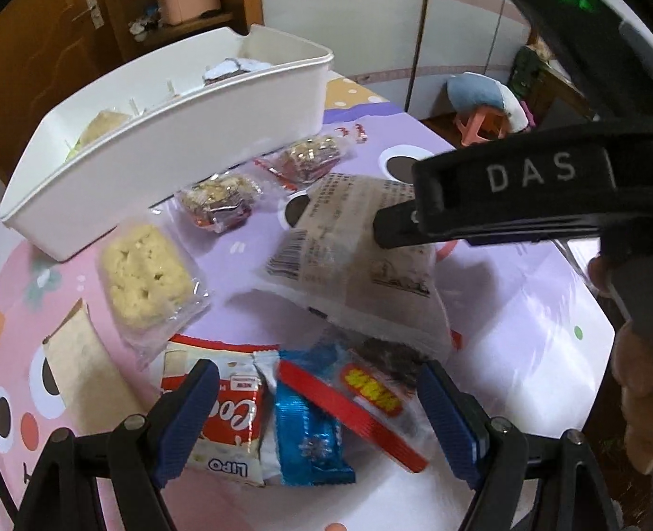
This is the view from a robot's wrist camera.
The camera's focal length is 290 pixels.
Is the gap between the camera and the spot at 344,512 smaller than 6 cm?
no
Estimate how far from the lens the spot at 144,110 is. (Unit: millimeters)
about 317 mm
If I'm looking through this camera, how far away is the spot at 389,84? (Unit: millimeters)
about 1147 mm
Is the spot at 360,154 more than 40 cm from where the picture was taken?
no
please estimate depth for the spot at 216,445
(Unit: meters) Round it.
about 0.12 m
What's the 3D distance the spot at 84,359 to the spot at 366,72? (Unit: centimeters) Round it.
about 129 cm
